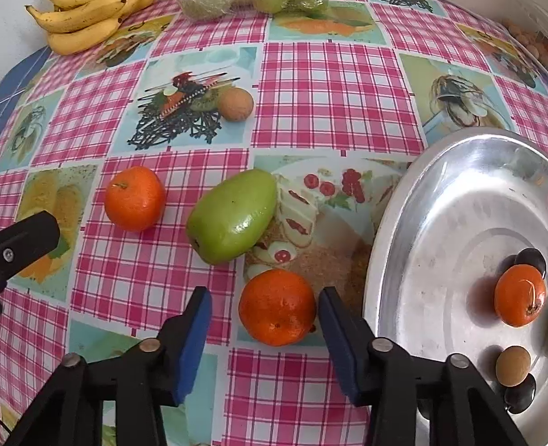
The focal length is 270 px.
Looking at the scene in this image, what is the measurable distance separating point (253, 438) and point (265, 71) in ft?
0.861

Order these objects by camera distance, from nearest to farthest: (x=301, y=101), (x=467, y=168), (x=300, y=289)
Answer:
(x=300, y=289) < (x=467, y=168) < (x=301, y=101)

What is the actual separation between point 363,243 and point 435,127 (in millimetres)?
115

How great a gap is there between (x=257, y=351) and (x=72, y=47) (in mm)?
461

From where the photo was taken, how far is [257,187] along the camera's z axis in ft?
0.453

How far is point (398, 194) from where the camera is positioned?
0.406 ft

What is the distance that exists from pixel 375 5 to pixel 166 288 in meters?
0.376

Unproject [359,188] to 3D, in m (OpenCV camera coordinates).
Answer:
(0.053, -0.021, 0.163)

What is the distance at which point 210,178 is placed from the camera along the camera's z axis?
174mm

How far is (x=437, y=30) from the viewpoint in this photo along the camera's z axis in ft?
0.723

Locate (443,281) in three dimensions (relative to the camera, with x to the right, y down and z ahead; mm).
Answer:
(102, 35, 138)

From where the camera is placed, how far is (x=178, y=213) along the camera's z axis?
0.168 m

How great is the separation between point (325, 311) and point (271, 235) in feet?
0.211

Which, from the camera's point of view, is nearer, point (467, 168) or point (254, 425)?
point (254, 425)

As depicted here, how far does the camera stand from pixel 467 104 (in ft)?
0.590

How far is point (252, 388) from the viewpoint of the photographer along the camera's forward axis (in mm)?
129

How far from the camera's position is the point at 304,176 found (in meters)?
0.168

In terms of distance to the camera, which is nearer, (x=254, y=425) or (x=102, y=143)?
(x=254, y=425)

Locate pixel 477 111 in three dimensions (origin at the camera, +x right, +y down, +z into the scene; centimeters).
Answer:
(18.1, -9.8, 17.7)

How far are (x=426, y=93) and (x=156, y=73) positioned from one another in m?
0.248

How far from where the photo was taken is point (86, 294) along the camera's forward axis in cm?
15.3

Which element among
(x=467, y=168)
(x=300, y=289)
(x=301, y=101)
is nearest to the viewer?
(x=300, y=289)

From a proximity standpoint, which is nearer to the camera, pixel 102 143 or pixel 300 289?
pixel 300 289
